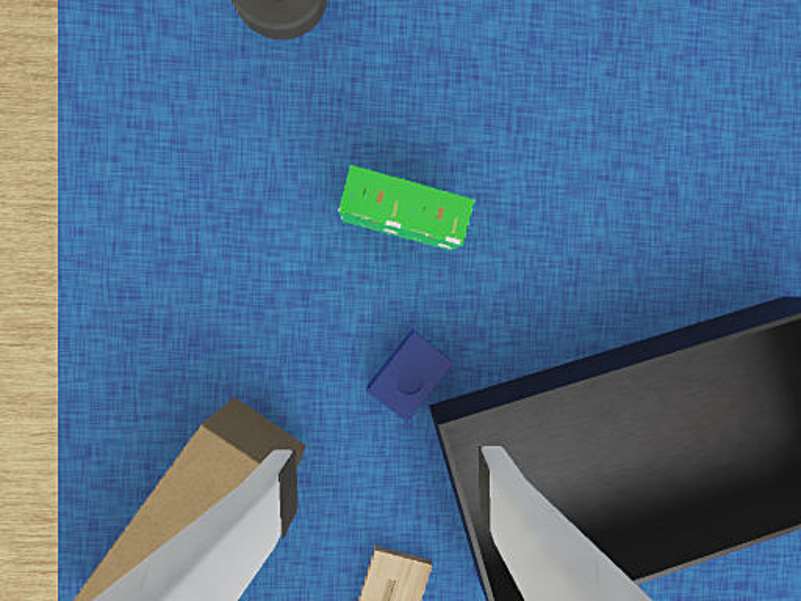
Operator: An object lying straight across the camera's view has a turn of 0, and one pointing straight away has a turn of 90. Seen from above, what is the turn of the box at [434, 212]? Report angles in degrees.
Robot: 15°.
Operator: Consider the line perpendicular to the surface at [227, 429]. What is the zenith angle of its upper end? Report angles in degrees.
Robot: 90°.
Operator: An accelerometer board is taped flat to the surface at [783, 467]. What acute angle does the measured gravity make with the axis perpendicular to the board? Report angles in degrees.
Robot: 0°.
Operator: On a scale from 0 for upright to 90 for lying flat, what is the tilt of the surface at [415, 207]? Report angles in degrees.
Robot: 90°.
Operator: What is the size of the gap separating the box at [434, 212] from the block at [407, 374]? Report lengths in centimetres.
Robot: 8 centimeters.
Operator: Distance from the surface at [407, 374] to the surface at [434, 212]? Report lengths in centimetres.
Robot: 15 centimeters.
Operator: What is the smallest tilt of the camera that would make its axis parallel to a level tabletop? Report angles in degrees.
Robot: 85°.
